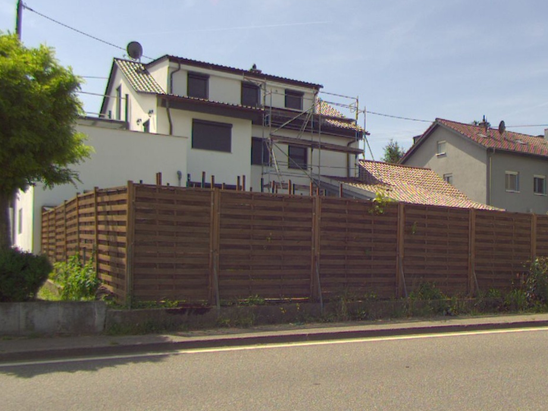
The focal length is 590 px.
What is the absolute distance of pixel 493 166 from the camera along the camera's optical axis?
3699 cm

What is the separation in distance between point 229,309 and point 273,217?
1720 mm

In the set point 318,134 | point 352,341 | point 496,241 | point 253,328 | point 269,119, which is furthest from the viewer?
point 318,134

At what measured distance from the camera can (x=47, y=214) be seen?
16857mm

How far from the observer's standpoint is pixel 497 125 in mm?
40291

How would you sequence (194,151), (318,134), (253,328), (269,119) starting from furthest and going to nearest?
1. (318,134)
2. (269,119)
3. (194,151)
4. (253,328)

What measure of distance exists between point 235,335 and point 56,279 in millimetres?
5490

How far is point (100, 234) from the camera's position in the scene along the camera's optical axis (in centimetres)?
1033

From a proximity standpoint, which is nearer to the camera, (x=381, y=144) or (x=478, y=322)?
(x=478, y=322)

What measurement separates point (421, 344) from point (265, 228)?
3380 millimetres

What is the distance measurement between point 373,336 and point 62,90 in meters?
5.94

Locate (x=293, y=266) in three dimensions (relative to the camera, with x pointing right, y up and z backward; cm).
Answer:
(35, -104, -1029)

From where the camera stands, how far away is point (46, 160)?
391 inches

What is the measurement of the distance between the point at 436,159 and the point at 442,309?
30.9 metres

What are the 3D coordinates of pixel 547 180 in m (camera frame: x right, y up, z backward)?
(19.11, 1.70, -39.40)

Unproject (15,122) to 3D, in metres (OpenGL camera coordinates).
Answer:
(-3.65, 1.13, -8.87)

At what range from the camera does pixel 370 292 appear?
1078cm

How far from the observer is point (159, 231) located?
30.8 feet

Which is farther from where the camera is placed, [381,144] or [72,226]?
[381,144]

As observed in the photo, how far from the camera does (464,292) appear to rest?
11774mm

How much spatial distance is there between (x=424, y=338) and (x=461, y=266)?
12.7 ft

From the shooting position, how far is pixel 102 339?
783 cm

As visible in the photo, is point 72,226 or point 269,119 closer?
point 72,226
